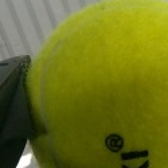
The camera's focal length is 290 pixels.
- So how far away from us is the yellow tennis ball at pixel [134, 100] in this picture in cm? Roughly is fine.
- about 7 cm
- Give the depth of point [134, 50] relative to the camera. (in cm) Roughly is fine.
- about 7 cm
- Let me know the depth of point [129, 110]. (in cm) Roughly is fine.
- about 7 cm
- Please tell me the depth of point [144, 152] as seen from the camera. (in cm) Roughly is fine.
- about 7 cm
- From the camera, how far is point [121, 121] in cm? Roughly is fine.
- about 7 cm
